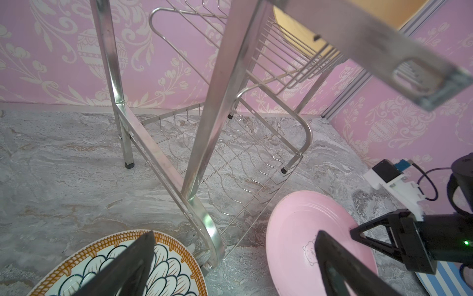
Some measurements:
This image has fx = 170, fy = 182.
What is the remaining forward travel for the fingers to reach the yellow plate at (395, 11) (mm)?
180mm.
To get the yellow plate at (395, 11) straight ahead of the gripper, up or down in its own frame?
Up.
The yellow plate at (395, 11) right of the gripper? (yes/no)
Yes.
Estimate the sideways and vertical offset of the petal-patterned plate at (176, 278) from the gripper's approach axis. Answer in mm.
Left by 84mm; down by 184mm.
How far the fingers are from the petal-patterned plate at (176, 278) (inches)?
8.5in.
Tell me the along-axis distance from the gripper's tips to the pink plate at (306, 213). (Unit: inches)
7.0in.
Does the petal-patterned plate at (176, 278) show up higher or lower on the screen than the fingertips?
Lower.
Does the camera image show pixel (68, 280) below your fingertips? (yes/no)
Yes.
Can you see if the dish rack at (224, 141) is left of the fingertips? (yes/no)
Yes.
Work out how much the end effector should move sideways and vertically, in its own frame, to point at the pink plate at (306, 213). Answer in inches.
Right by 5.8in; down by 6.9in.
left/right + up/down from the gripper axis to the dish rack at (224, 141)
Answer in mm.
Left by 24mm; down by 112mm.
